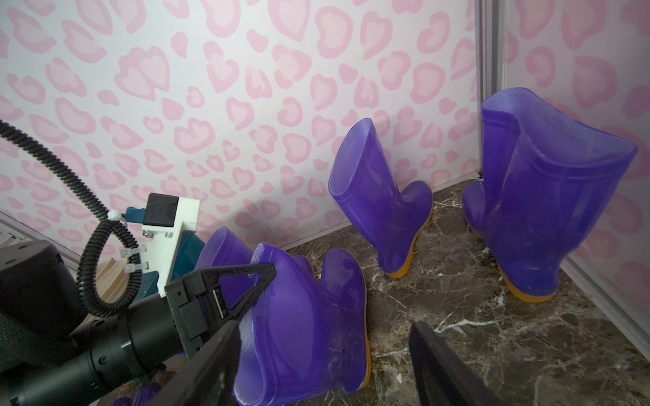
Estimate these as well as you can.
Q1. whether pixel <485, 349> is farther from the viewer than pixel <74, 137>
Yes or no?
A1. no

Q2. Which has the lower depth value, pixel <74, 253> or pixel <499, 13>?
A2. pixel <499, 13>

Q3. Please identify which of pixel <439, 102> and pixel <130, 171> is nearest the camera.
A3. pixel <439, 102>

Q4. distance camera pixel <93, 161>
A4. approx. 21 in

